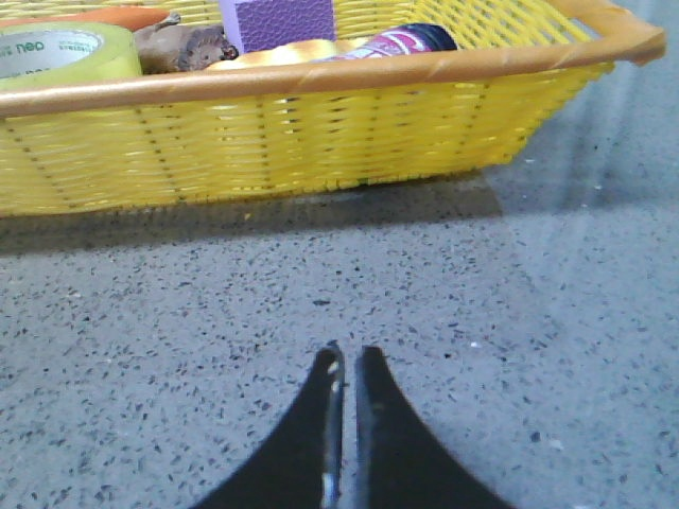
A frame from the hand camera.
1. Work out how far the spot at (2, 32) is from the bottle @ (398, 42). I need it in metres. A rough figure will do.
0.22 metres.
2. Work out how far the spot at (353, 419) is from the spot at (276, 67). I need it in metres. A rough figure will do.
0.12 metres.
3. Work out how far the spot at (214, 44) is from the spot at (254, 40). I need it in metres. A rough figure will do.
0.03 metres.
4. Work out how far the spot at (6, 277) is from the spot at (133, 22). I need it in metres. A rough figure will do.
0.23 metres.
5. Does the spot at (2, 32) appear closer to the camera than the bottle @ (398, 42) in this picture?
No.
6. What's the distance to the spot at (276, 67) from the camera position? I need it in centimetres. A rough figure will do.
18 centimetres.
